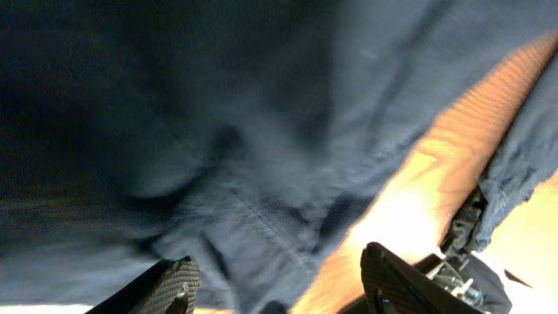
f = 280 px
Give the depth of the point at (428, 85) relative to the camera.
A) 4.5 cm
B) 8.4 cm
C) 15.8 cm
Answer:
C) 15.8 cm
depth of the point at (165, 117)
A) 12.2 cm
B) 8.1 cm
C) 18.2 cm
Answer:
B) 8.1 cm
which of the point at (204, 211) and the point at (522, 251) does the camera see from farther away
A) the point at (204, 211)
B) the point at (522, 251)
Answer:
B) the point at (522, 251)
Calculate the distance from the point at (165, 117) to the point at (376, 237).
A) 22.7 cm
B) 14.0 cm
Answer:
A) 22.7 cm
Report the depth value at the point at (376, 237).
A) 52.9 cm
B) 25.5 cm
C) 109.9 cm
Answer:
B) 25.5 cm
Where along the depth axis is the point at (227, 224), counting from the camera?
A) 7.0 cm
B) 20.3 cm
C) 4.1 cm
D) 11.9 cm
Answer:
D) 11.9 cm
